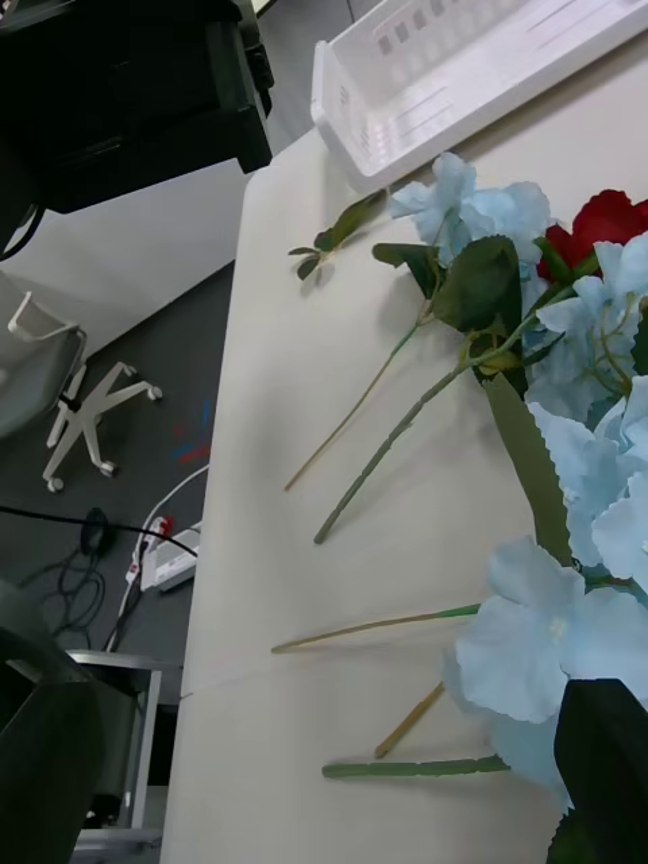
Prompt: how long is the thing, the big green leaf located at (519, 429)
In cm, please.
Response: 7 centimeters

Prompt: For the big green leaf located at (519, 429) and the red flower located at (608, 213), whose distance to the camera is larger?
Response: the red flower

